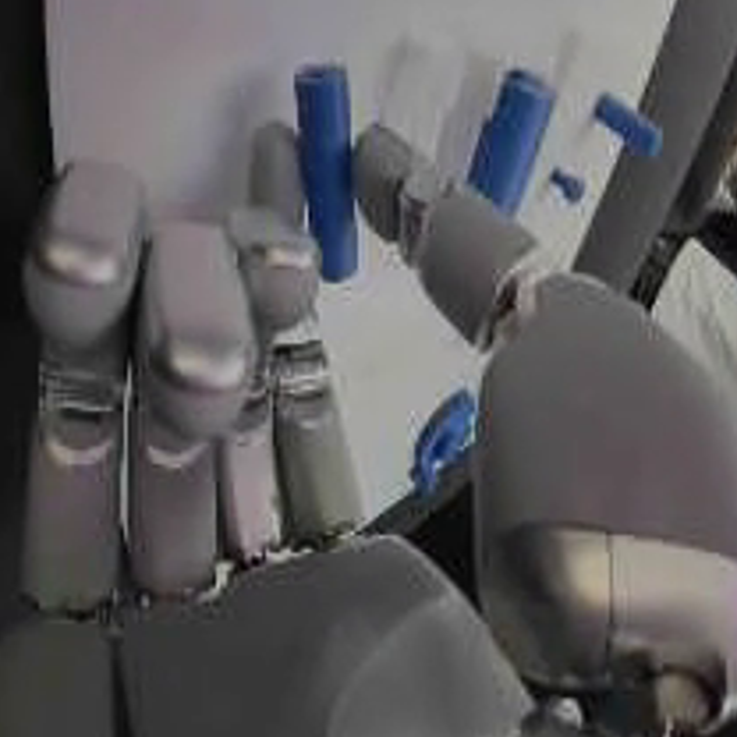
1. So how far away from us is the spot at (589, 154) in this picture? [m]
About 0.277 meters from the camera.
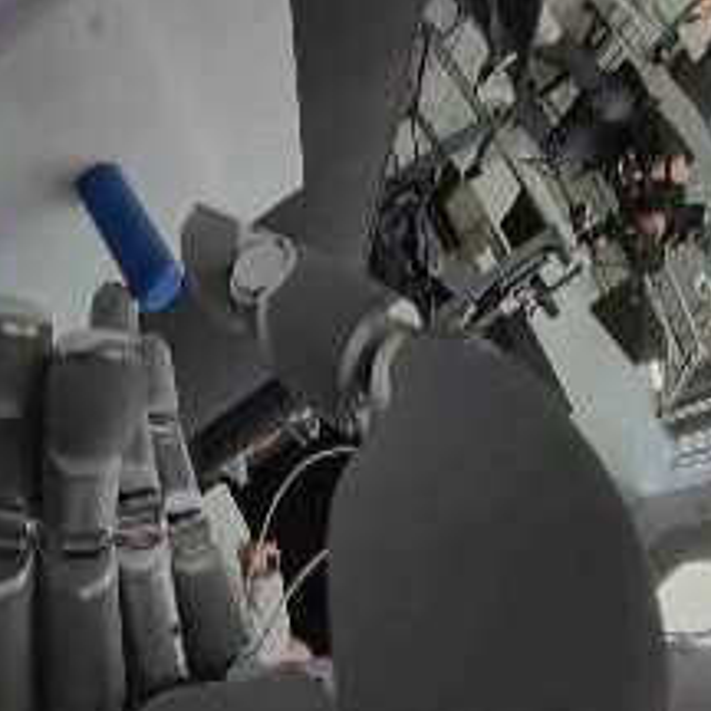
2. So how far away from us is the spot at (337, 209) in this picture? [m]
About 0.302 meters from the camera.
